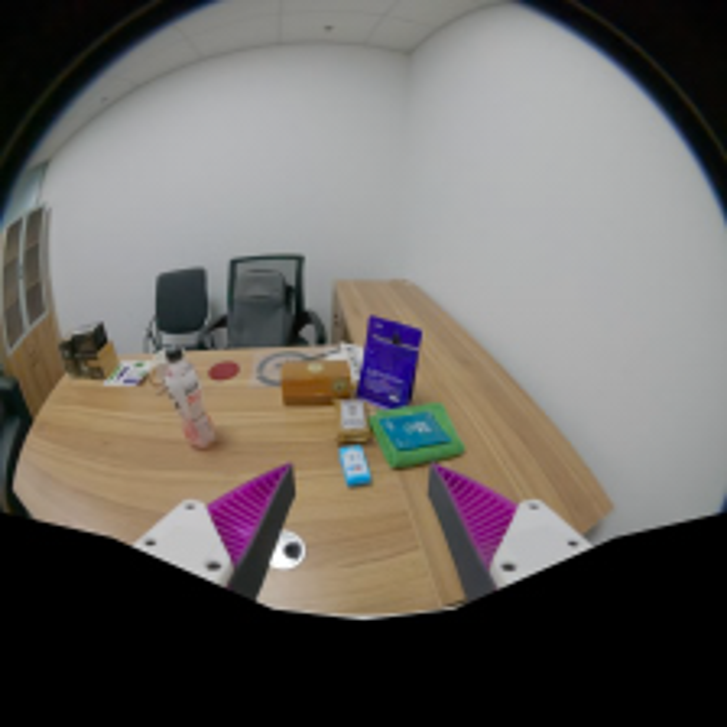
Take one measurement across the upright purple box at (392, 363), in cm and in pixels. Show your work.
Physical size ≈ 10.7 cm
Edge pixels: (365, 359), (413, 366)
Size in pixels = √((413 - 365)² + (366 - 359)²) = 49 px
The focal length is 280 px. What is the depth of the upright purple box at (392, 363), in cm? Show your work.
Depth = focal length × physical size / size in pixels = 280 × 10.7 / 49 = 61.1 cm
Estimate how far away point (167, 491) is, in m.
0.373
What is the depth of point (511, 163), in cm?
66.7
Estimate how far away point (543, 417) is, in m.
0.629
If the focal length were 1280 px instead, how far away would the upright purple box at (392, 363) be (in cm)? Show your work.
Depth = focal length × physical size / size in pixels = 1280 × 10.7 / 49 = 279.5 cm
